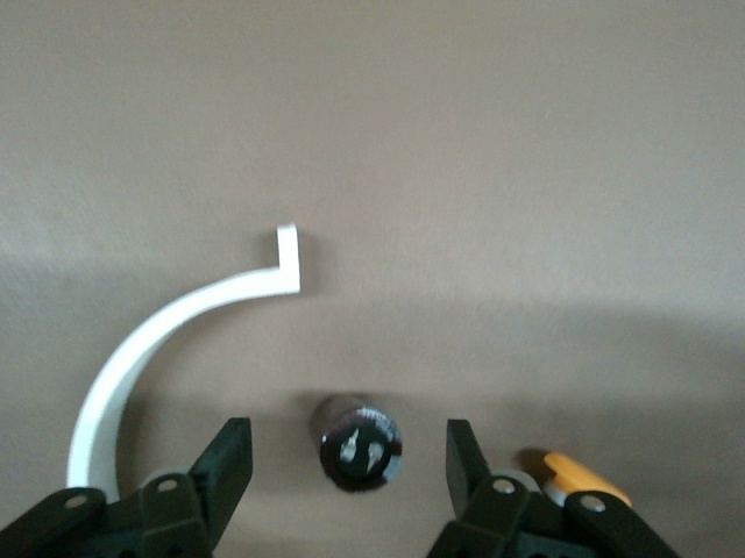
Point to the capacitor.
361,446
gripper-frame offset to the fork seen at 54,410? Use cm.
not in the image
